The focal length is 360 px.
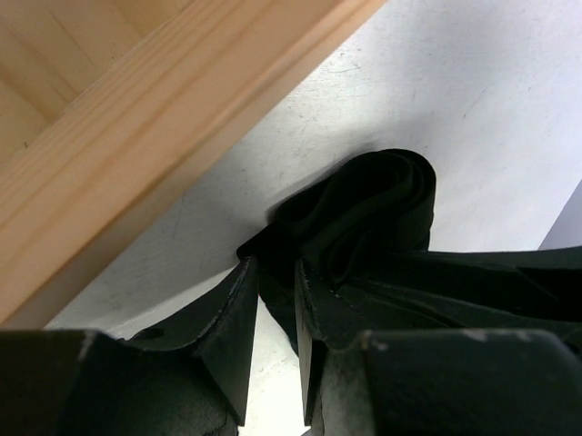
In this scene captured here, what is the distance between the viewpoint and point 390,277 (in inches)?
6.33

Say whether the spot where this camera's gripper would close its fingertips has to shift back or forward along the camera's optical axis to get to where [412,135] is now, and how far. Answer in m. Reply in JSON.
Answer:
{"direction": "forward", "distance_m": 0.035}

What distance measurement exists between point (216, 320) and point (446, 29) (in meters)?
0.157

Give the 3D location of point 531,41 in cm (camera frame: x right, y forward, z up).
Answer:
(14.3, 20.8, 10.7)

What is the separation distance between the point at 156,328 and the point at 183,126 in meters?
0.043

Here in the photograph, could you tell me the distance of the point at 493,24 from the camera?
17.7cm

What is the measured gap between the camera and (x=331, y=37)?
0.208ft

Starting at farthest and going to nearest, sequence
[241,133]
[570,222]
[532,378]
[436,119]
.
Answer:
[570,222] > [436,119] > [241,133] > [532,378]

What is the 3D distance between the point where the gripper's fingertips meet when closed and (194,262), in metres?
0.034

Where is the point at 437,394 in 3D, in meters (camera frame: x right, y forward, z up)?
(0.013, 0.030, -0.015)

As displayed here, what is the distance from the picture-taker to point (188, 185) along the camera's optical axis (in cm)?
6.1

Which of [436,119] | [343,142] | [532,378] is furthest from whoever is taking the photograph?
[436,119]

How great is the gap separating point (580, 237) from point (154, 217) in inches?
27.99

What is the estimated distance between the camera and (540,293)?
0.126 meters

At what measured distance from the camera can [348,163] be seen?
0.157 metres

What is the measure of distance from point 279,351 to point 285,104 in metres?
0.153

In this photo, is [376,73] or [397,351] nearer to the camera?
[397,351]

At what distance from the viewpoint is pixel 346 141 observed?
0.156 metres

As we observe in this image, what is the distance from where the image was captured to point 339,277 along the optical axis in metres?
0.152

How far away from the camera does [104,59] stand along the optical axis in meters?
0.084

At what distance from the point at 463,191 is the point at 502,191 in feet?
0.265

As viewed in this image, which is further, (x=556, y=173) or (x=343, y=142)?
(x=556, y=173)

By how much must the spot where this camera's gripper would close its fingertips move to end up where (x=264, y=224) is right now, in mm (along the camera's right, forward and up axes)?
(-6, 3, 16)

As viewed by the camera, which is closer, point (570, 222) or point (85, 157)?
point (85, 157)

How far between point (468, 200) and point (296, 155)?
0.628 feet

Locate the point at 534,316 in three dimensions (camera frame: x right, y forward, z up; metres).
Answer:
(0.091, 0.131, -0.035)

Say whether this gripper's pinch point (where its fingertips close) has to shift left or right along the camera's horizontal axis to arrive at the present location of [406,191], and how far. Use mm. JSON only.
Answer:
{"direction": "right", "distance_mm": 55}
